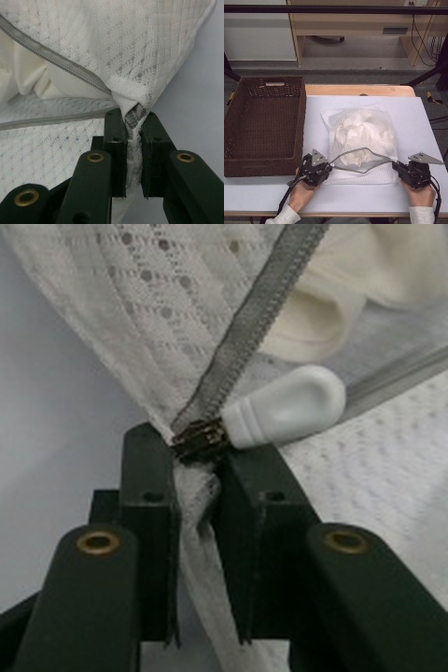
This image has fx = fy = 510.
[request] What distance separates point <253, 425> from the camera (cm)? Digits only.
[reply] 9.5
[request] How much distance separates the camera from point <63, 248> (cm)? Digits only.
[reply] 10.5
[request] Which of these two is further from the camera: point <204, 467>, point <24, 395>?
[reply] point <24, 395>
[request] Give the depth of point <358, 507> relative to the camera. Answer in cm. Digits only.
[reply] 11.4
[request] depth of point <412, 577>
Answer in cm. Digits only.
[reply] 6.6
[request] Distance of point <243, 456> from the lens (cm)? Digits only.
[reply] 9.2
[request] How far from point <253, 425> is point <63, 248> (cm)? Digits only.
[reply] 5.7
